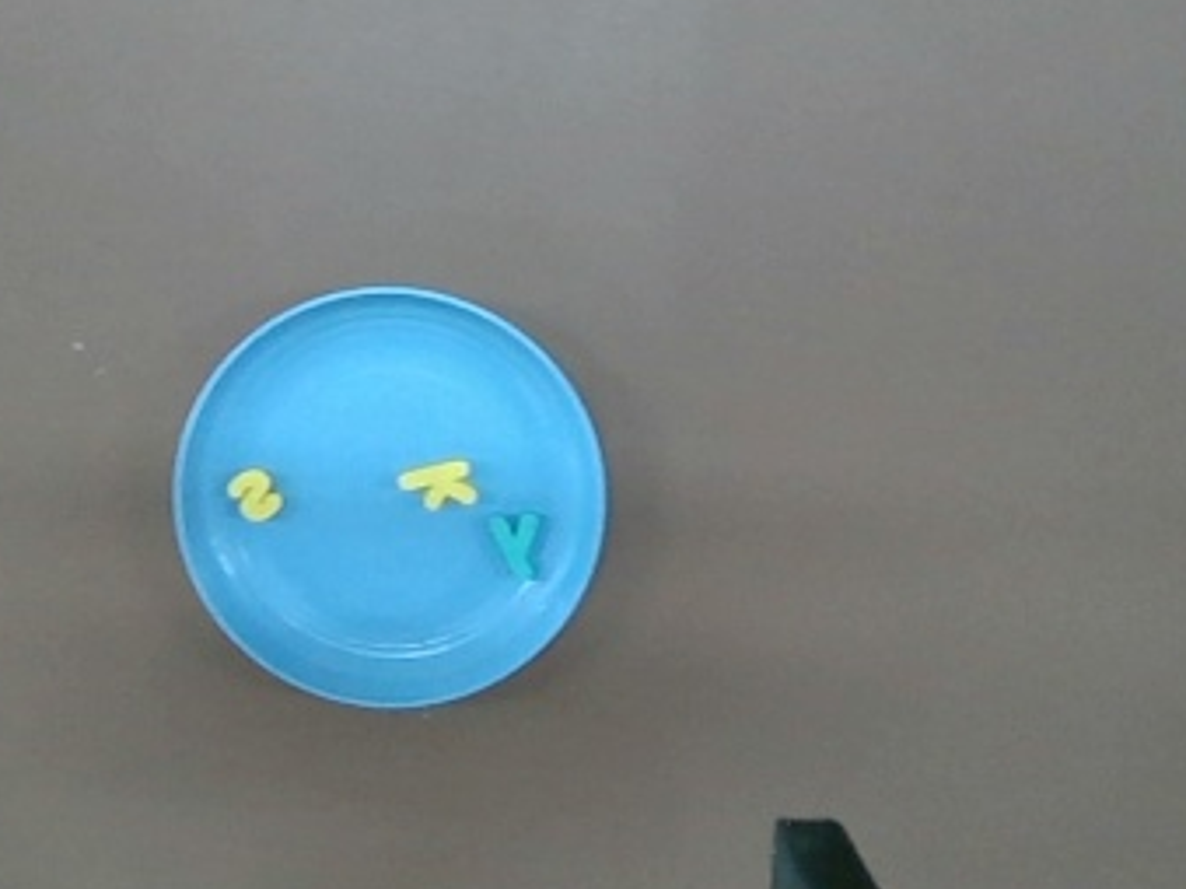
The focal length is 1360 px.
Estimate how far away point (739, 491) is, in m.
0.65
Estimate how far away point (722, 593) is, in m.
0.65
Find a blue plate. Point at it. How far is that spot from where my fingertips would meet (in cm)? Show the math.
Where the fingertips would meet: pixel (376, 850), depth ~ 16.4 cm
Blue plate: pixel (348, 624), depth ~ 65.3 cm
Ahead = object depth - fingertip depth = 65.3 - 16.4 = 48.9 cm
Right of the fingertips ~ -4.4 cm
Down from the fingertips ~ 7.6 cm
Straight-line distance = sqrt(ahead**2 + right**2 + down**2) = sqrt(48.9**2 + (-4.4)**2 + 7.6**2) = 49.7 cm
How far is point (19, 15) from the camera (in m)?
0.63
